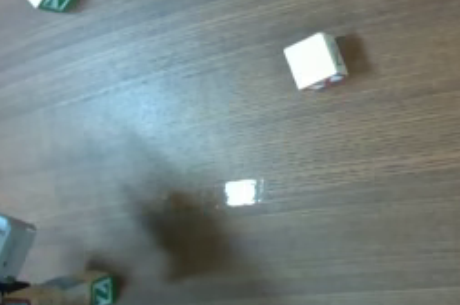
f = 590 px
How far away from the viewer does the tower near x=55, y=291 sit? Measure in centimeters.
44.3 centimeters
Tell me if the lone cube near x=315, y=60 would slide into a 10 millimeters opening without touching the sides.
no
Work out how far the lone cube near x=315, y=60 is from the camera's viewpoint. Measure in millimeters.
404 millimeters
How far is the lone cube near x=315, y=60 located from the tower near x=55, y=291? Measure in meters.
0.260 meters
